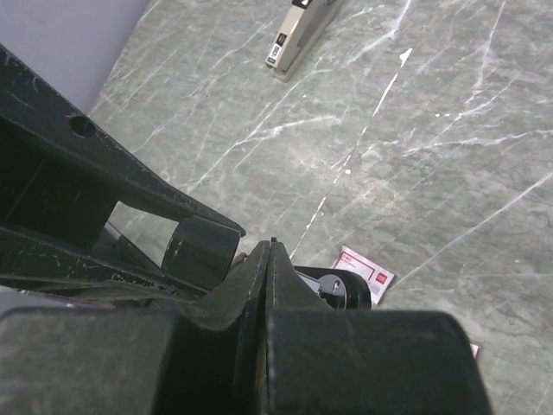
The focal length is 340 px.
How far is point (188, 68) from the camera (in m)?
0.566
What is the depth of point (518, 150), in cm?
35.5
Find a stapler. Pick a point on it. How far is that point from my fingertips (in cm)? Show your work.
Where the fingertips would meet: at (270, 248), depth ≈ 14.9 cm
Stapler: at (308, 17), depth ≈ 44.7 cm
Forward = object depth - fingertip depth = 44.7 - 14.9 = 29.8 cm
Right of the fingertips ≈ 3.9 cm
Down from the fingertips ≈ -26.7 cm
Straight-line distance = sqrt(forward^2 + right^2 + down^2) = sqrt(29.8^2 + 3.9^2 + (-26.7)^2) = 40.2 cm
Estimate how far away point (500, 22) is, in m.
0.385
